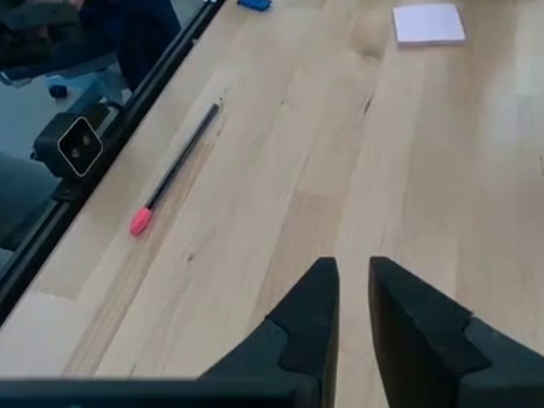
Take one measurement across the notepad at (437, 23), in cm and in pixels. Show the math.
Real size ≈ 7.7 cm
Opposite edges: (396, 25), (462, 23)
Apparent size = sqrt((462 - 396)^2 + (25 - 23)^2) = 66 px
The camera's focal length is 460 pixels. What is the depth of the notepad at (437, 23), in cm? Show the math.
Depth = focal length * real size / apparent size = 460 * 7.7 / 66 = 53.7 cm
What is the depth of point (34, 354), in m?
0.342
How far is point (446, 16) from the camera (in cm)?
56.2
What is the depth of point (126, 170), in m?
0.453
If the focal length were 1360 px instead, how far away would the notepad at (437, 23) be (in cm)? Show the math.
Depth = focal length * real size / apparent size = 1360 * 7.7 / 66 = 158.7 cm
